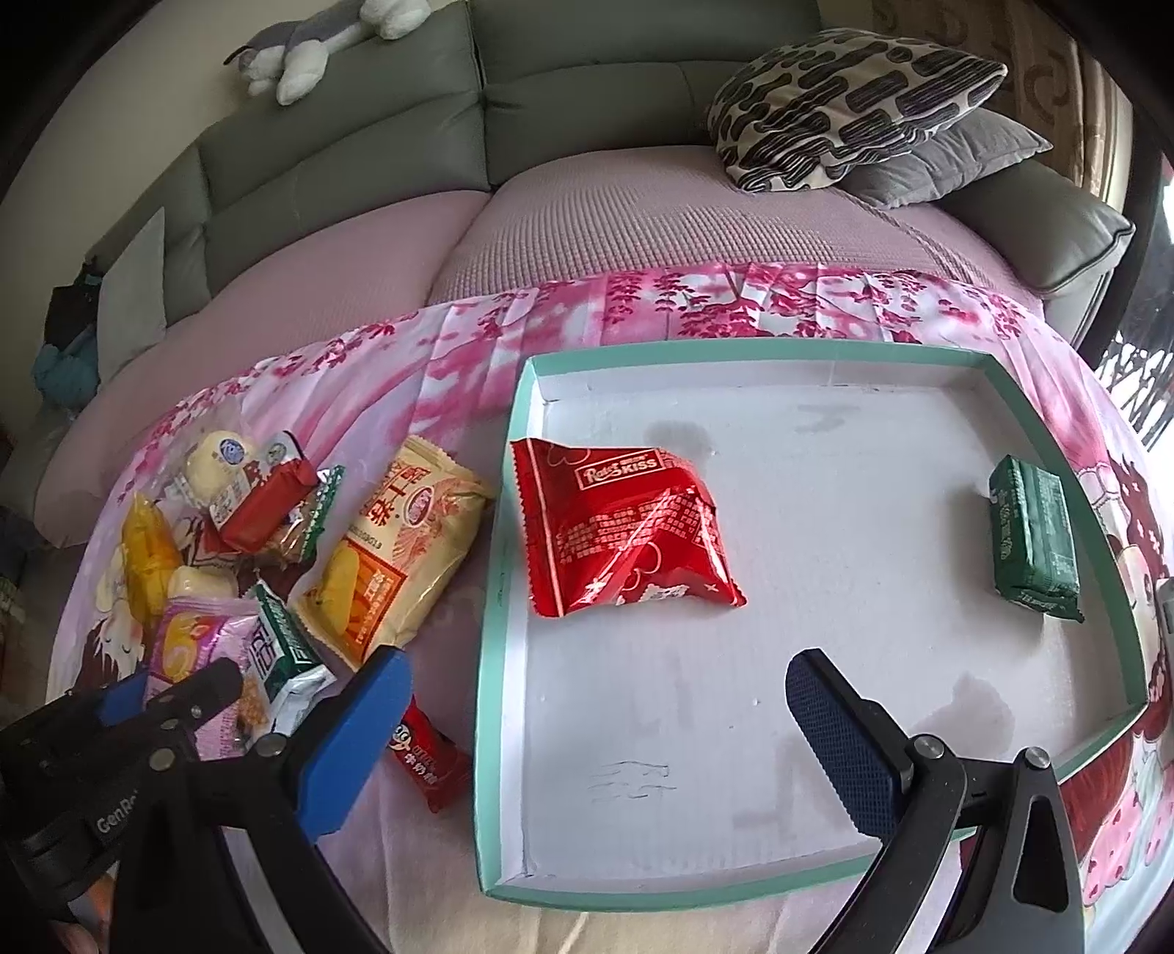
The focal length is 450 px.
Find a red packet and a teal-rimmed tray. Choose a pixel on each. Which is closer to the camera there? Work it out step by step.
Red packet: at (624, 529), depth ≈ 13.2 cm
Teal-rimmed tray: at (506, 514), depth ≈ 17.1 cm
Comparison: 13.2 < 17.1
Closer to the camera: red packet
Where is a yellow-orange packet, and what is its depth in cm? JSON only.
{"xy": [397, 542], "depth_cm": 17.1}
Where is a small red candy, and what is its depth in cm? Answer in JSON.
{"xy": [428, 755], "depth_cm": 13.6}
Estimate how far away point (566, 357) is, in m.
0.218
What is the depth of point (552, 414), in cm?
23.2
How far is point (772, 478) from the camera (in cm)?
19.2
